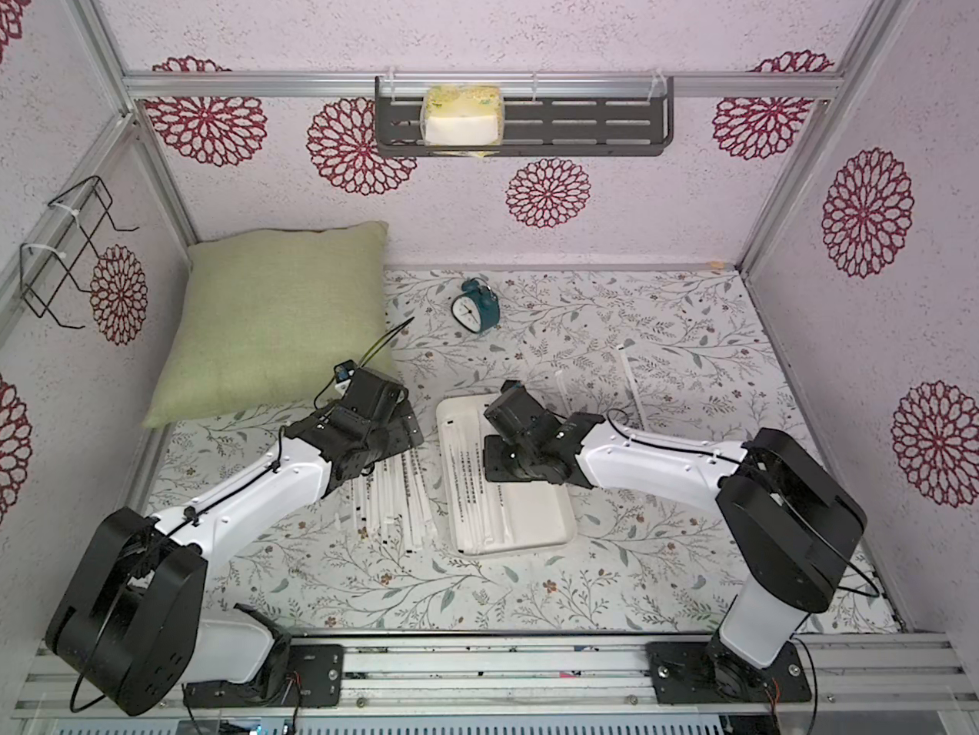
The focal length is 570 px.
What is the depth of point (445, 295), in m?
1.199
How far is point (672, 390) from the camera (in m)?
1.057
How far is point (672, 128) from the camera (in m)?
0.925
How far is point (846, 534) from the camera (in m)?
0.482
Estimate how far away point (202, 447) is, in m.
0.977
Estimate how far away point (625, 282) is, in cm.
122.4
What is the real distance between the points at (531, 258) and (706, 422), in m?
0.496
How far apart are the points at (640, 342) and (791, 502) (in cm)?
62.1
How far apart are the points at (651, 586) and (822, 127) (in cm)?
82.3
